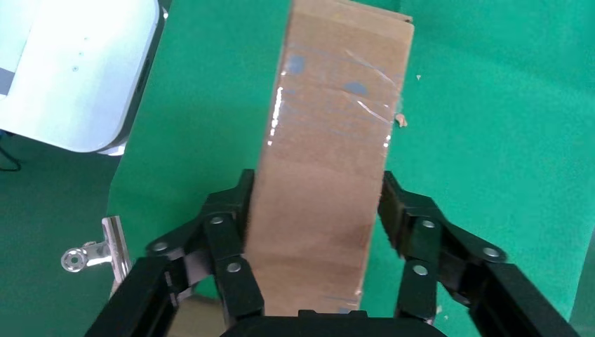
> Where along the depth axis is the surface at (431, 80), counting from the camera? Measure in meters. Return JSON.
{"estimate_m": 0.371}
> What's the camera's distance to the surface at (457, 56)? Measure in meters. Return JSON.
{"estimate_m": 0.373}
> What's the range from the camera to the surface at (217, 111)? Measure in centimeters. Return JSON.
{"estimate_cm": 35.9}
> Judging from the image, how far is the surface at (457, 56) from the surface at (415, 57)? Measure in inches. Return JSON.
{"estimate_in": 2.1}
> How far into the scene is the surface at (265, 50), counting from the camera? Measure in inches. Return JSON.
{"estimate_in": 14.3}
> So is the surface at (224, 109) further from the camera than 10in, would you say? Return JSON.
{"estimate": true}
